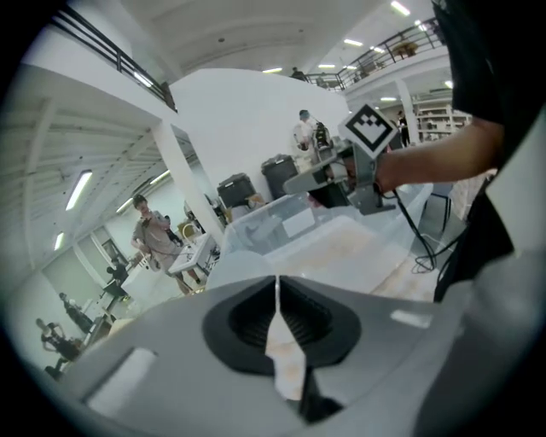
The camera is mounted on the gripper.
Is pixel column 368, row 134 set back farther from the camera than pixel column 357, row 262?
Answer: No
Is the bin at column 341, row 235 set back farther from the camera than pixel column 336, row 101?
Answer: No
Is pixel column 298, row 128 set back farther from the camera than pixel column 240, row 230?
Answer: Yes
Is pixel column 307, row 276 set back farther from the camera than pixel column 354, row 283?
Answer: Yes
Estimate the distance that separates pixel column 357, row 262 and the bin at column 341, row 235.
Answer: 185 mm
